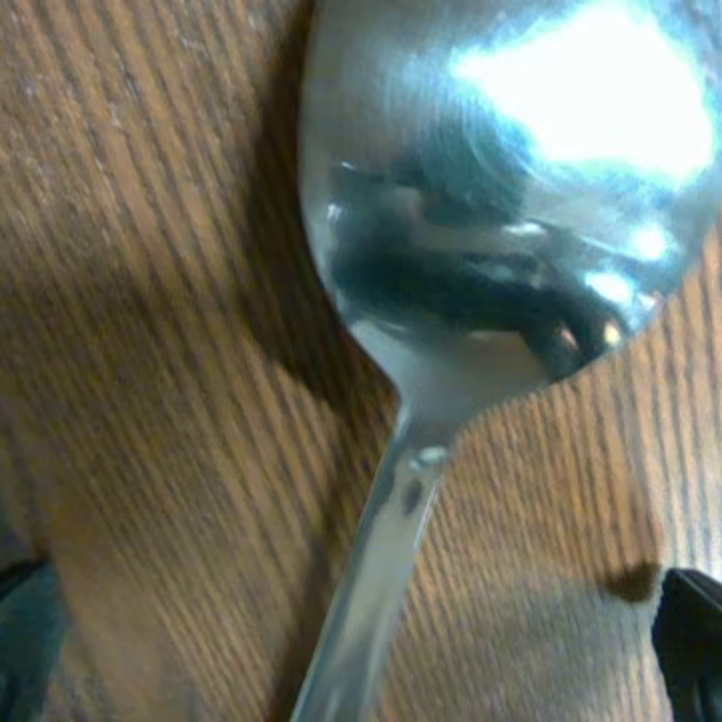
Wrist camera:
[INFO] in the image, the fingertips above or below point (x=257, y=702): above
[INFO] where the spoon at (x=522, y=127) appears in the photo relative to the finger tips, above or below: above
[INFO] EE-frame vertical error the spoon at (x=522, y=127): up 66 mm
